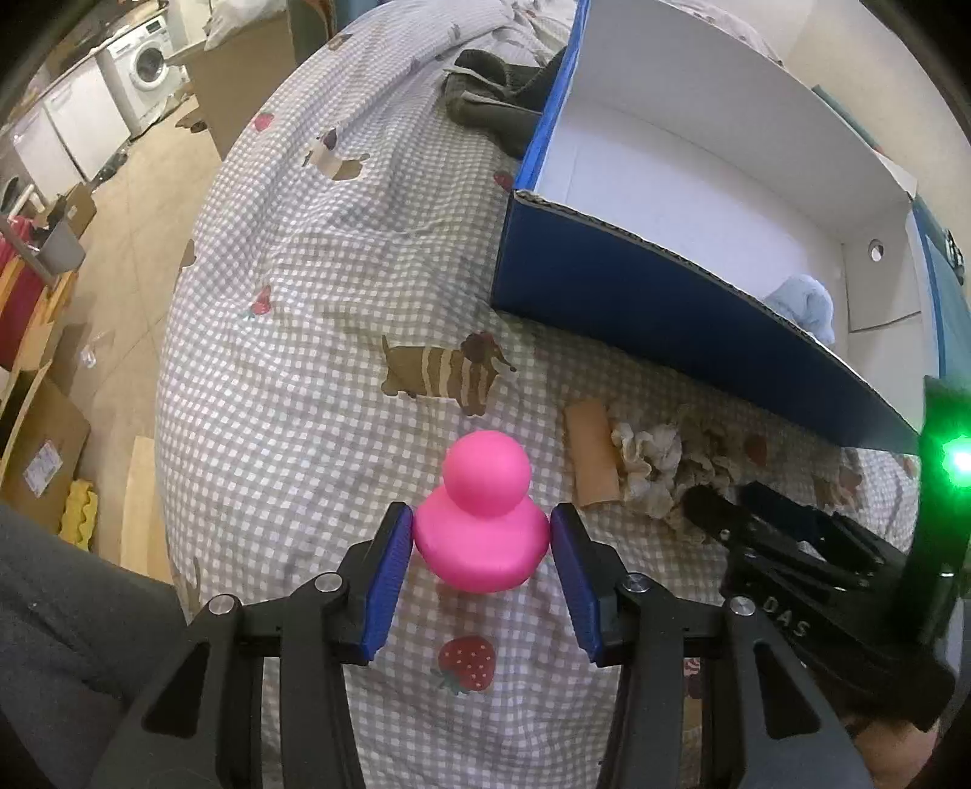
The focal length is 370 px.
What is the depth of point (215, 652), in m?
0.05
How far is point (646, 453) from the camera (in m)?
0.16
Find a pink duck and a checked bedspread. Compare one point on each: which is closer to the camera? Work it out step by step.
Pink duck: at (479, 534), depth ≈ 10.6 cm
Checked bedspread: at (290, 339), depth ≈ 18.1 cm
Comparison: 10.6 < 18.1
Closer: pink duck
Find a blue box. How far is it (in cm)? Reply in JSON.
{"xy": [637, 297], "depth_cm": 13.1}
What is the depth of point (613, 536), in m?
0.16
